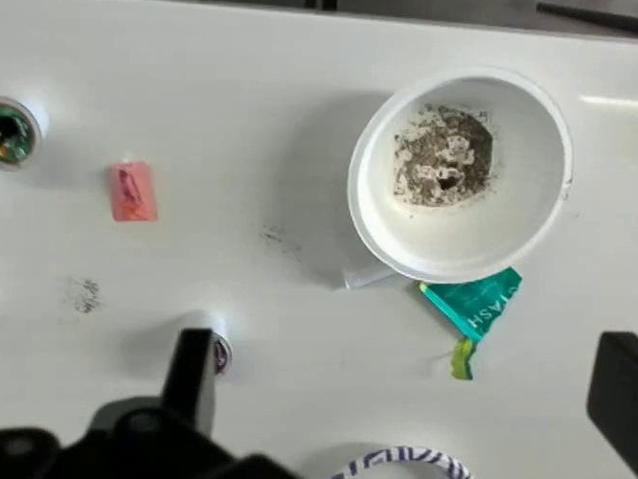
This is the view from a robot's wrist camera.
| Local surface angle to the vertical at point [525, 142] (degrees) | 25 |
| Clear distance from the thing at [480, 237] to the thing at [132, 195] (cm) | 14.6 |
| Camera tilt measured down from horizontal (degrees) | 68 |
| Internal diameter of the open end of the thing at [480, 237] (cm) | 14.0 |
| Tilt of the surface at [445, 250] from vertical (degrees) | 20 |
